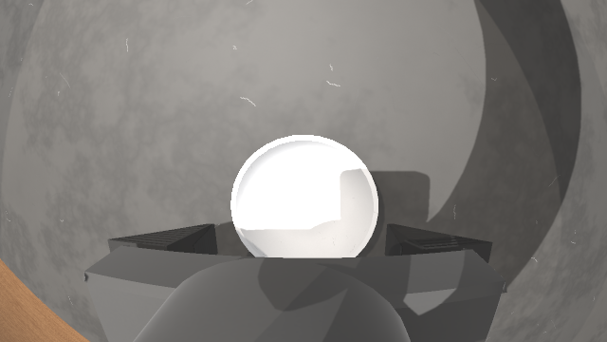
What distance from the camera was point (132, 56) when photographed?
0.177 metres

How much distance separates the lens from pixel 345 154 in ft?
0.536

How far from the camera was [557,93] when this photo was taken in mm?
167

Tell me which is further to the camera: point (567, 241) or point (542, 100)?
point (567, 241)

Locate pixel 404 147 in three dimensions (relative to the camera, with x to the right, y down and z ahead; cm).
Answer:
(6.5, -1.5, 18.2)

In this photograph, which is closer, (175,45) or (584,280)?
(175,45)

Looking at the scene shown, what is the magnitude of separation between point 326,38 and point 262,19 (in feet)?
0.143

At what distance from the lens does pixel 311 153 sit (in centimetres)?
17.6

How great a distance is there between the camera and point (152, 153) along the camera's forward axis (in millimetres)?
190

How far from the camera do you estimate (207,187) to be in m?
0.193

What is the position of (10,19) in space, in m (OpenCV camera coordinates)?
(-0.315, -0.163, 0.171)

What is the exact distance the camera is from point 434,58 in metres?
0.170

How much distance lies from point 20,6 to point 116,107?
202 mm

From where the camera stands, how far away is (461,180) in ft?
0.604

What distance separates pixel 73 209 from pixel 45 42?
0.157m

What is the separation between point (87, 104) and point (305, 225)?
194 millimetres

